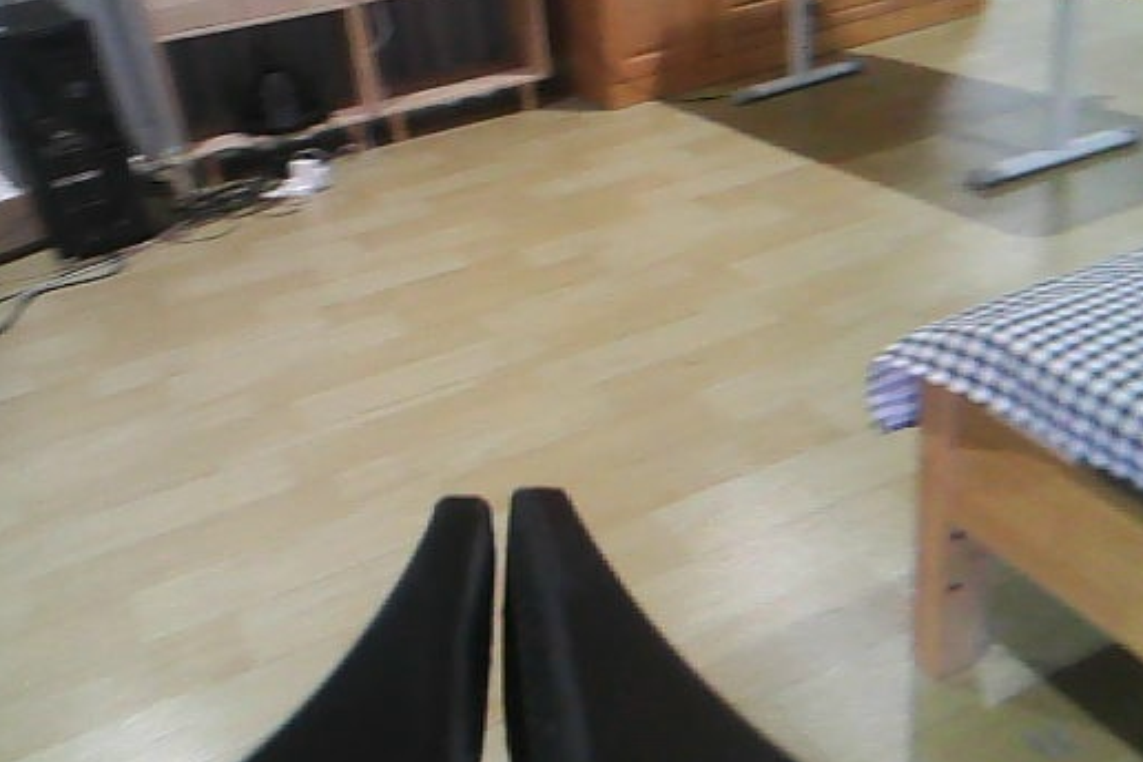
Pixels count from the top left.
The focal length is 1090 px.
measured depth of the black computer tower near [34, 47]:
264.4cm
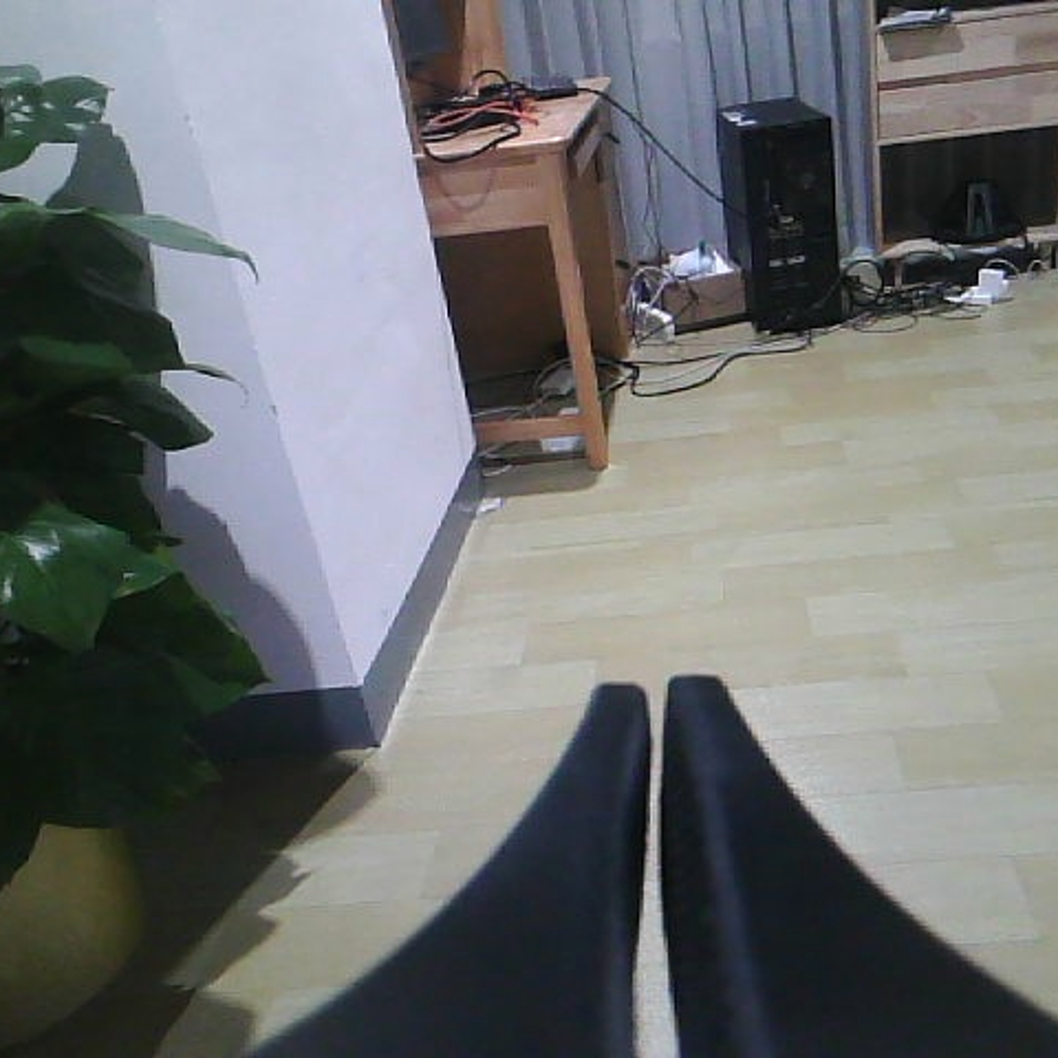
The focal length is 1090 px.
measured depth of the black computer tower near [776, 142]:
294.2cm
